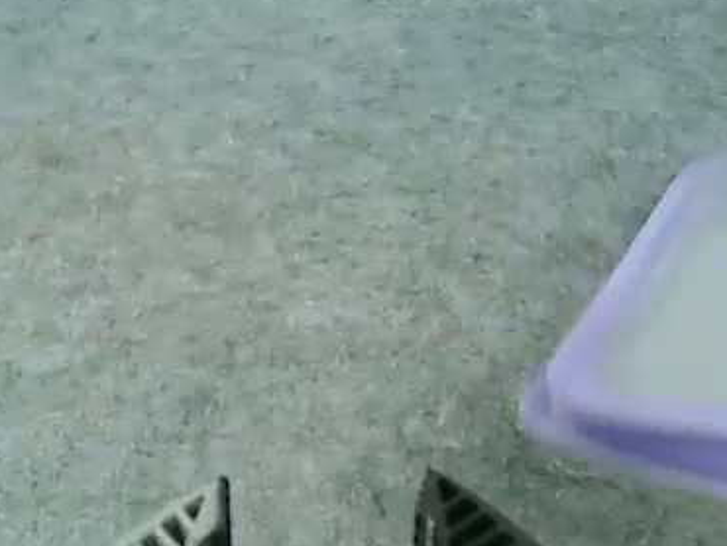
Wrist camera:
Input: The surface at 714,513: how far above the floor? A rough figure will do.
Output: 0 cm
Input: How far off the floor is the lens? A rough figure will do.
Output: 30 cm
